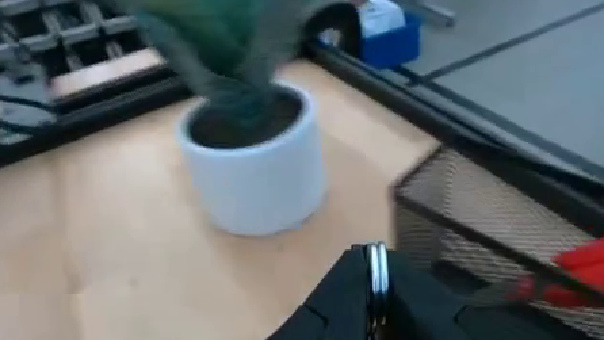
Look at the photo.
The z-distance from the camera to the surface at [335, 207] is 32.3 centimeters.
Straight-line distance, the surface at [367, 301] to the surface at [134, 68]: 53.3 centimeters.
The surface at [370, 272] is at a depth of 8.9 centimeters.
The vector from the surface at [87, 3] to the surface at [335, 207] has a length of 184.1 centimeters.
In this photo, of the surface at [87, 3] and the surface at [218, 115], the one closer to the camera is the surface at [218, 115].
